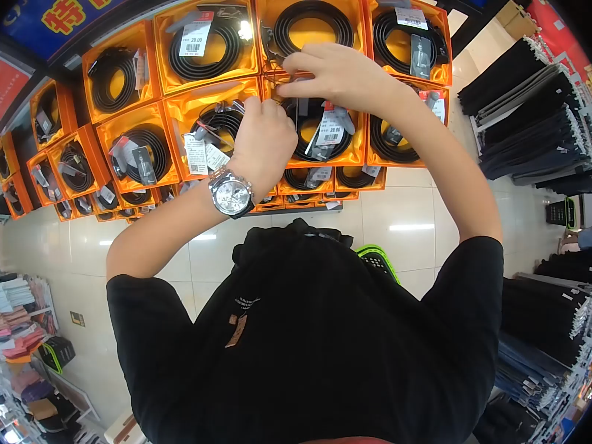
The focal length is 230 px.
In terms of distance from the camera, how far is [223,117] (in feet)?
0.99

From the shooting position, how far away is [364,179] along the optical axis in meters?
0.60

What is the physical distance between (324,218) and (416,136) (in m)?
1.32

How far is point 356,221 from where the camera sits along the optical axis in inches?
60.19

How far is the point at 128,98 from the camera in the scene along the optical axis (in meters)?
0.26

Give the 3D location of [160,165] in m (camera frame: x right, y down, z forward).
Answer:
(-0.236, -0.103, 0.342)

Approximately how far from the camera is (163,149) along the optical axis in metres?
0.33

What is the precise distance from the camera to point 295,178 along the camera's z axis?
613 mm

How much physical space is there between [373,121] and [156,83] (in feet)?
1.13

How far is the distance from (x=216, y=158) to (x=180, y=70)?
6.30 inches

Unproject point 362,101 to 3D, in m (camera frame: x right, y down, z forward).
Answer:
(0.074, -0.133, 0.220)

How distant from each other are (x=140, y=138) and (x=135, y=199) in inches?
15.28

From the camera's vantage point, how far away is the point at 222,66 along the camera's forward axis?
259 millimetres

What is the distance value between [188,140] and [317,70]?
228 mm

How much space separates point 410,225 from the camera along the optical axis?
1491 mm

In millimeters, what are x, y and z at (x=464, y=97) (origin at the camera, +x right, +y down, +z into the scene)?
(1621, -1196, 1484)

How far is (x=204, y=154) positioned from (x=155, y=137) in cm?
10.0

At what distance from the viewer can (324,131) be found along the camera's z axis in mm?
303
